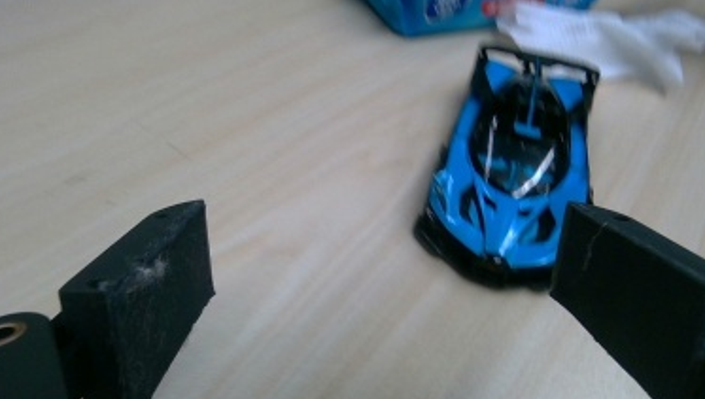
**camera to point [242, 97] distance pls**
247 mm

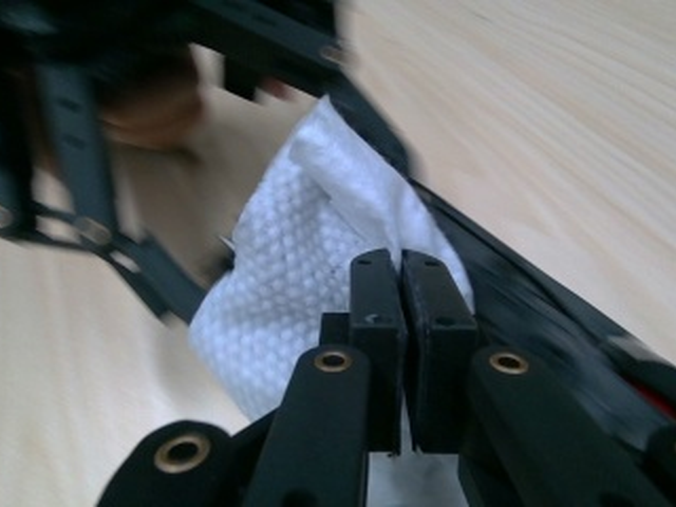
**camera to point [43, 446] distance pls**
143 mm

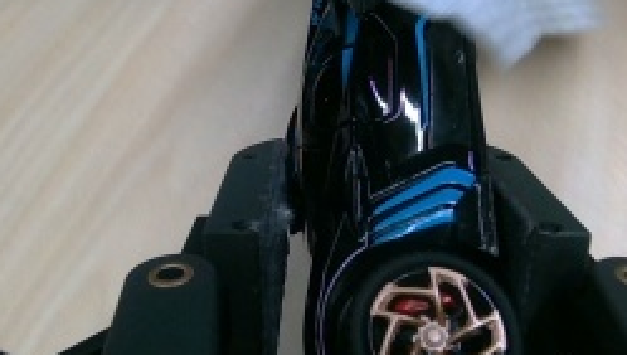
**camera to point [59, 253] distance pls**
152 mm

